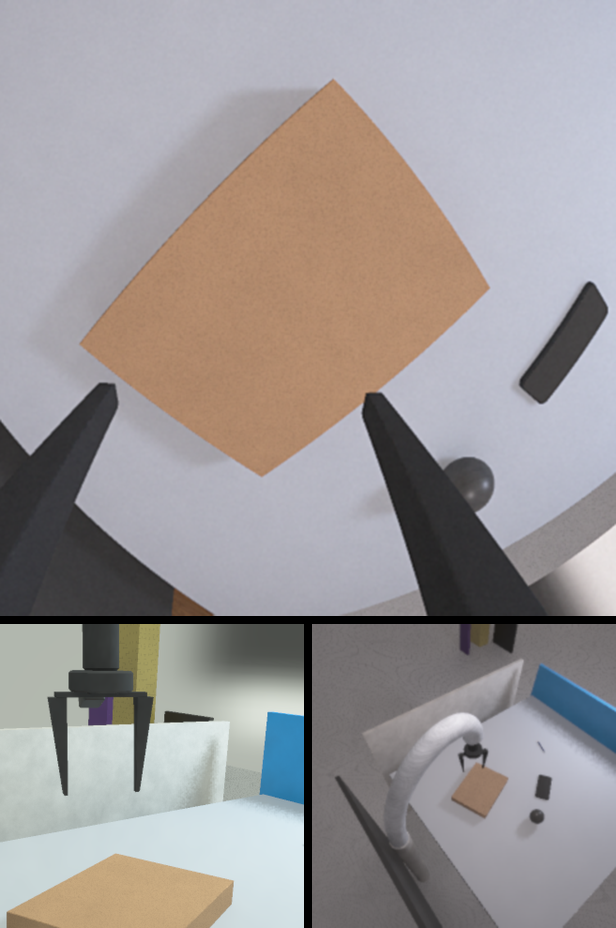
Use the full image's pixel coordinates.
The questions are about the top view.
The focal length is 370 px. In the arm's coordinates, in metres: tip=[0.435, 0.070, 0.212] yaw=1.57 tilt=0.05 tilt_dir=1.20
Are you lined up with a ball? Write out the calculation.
Ball: pixel (472, 481)
Going straight down, the gripper lands at: (238, 282)
Offset right in the image ≈ 0.240 m
Offset up in the image ≈ -0.196 m
Image right, in the arm's axes = (cos(yaw), sin(yaw)) = (cos(1.57), sin(1.57)) = (0.001, 1.000)
Image up, in the arm's axes = (-sin(yaw), cos(yaw)) = (-1.000, 0.001)
Move = offset right × image right + offset up × image up = 0.240 × (0.001, 1.000) + (-0.196) × (-1.000, 0.001) = (0.196, 0.240) m
Target = tip + move = (0.435, 0.070) + (0.196, 0.240) = (0.631, 0.310) m
Distance to move = √(0.196² + 0.240²) = 0.310 m
Lined up (within 0.02 m)? 0.310 ≥ 0.02, so no
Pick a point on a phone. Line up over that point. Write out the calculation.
Phone: pixel (565, 344)
Going straight down, the gripper lands at: (238, 282)
Offset right in the image ≈ 0.347 m
Offset up in the image ≈ -0.063 m
Image right, in the arm's axes = (cos(yaw), sin(yaw)) = (cos(1.57), sin(1.57)) = (0.001, 1.000)
Image up, in the arm's axes = (-sin(yaw), cos(yaw)) = (-1.000, 0.001)
Move = offset right × image right + offset up × image up = 0.347 × (0.001, 1.000) + (-0.063) × (-1.000, 0.001) = (0.063, 0.347) m
Target = tip + move = (0.435, 0.070) + (0.063, 0.347) = (0.498, 0.417) m
Distance to move = √(0.063² + 0.347²) = 0.353 m
Already lined up (within 0.02 m)? 0.353 ≥ 0.02, so no
